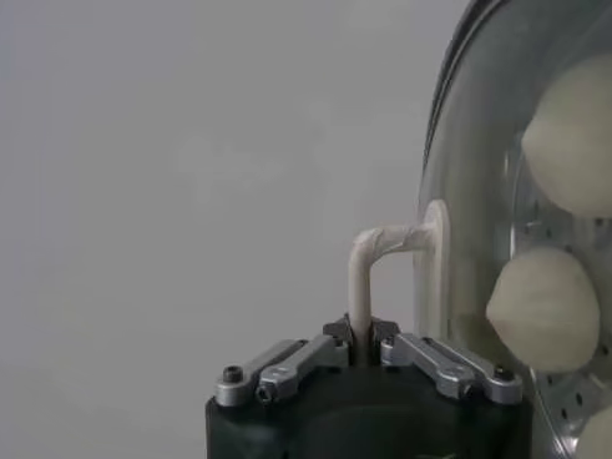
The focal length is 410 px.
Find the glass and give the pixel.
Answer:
[607, 131]

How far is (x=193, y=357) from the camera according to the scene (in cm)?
55.3

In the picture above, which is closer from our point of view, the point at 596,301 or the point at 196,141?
the point at 596,301

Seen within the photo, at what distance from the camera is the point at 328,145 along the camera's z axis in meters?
0.568

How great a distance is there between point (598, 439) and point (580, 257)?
10.1 cm

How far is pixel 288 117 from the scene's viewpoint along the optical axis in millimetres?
575

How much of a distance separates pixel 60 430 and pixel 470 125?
0.619 metres

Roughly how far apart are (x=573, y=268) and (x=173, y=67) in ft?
1.826

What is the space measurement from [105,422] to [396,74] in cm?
62.0

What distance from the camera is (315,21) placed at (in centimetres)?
59.5

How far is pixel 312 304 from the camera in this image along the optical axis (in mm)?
545

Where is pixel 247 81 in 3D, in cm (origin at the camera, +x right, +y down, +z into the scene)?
(-8.1, -20.6, 58.4)

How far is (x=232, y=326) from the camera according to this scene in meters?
0.552

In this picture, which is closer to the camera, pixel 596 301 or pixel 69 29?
pixel 596 301

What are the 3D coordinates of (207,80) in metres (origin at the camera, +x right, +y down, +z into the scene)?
(-0.136, -0.208, 0.587)

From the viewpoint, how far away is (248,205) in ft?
1.825

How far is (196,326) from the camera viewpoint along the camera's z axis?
55.5 centimetres

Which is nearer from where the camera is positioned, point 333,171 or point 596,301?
point 596,301
